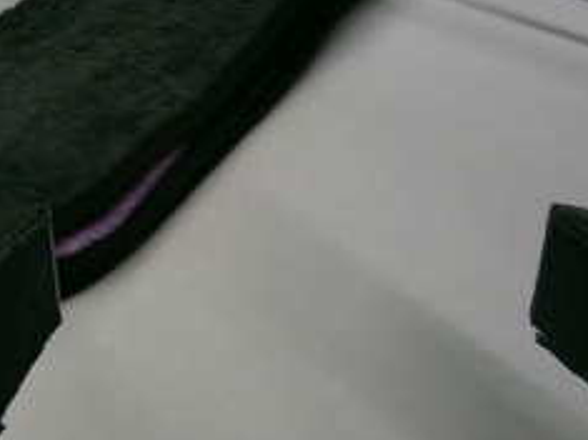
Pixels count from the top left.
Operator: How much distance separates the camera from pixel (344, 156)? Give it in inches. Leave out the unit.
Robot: 7.1
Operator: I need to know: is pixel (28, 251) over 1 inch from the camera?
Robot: Yes.
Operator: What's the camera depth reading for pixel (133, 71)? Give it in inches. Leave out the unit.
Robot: 7.6
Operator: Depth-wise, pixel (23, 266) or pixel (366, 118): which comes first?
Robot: pixel (23, 266)
